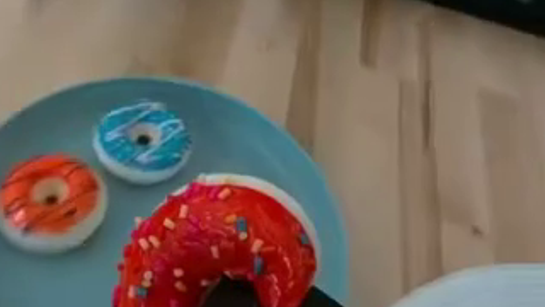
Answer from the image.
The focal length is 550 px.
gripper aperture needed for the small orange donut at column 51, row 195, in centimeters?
5.1 centimeters
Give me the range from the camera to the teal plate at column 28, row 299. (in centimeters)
24.8 centimeters
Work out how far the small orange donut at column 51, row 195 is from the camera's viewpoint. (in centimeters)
26.6 centimeters
